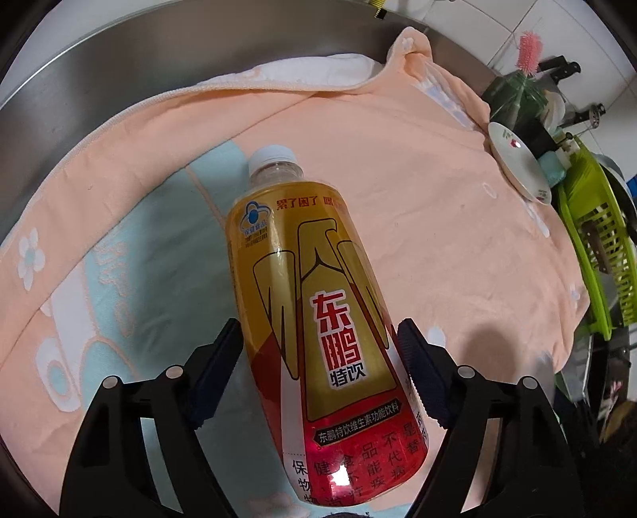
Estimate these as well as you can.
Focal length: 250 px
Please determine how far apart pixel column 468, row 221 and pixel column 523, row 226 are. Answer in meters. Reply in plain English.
Straight-line distance, pixel column 468, row 221 to pixel column 523, row 226: 0.145 meters.
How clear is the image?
The bottle is reasonably sharp and well lit, with a bright reflection near its base.
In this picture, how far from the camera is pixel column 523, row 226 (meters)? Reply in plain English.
The range from the camera to pixel column 523, row 226 is 0.263 meters.
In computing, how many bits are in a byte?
Eight bits
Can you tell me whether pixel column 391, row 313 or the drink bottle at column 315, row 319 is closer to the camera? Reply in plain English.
In this photo, of pixel column 391, row 313 and the drink bottle at column 315, row 319, the one closer to the camera is the drink bottle at column 315, row 319.
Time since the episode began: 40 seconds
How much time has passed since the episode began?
40 seconds
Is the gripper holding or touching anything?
Its black fingers are on either side of the bottle, but it isn't clear whether they're touching it.
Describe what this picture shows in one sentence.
A gold and red Dongpeng drink bottle with a white cap lies on peach and pale blue fabric, with black gripper fingers near its lower end and kitchen items such as a green basket at the right.
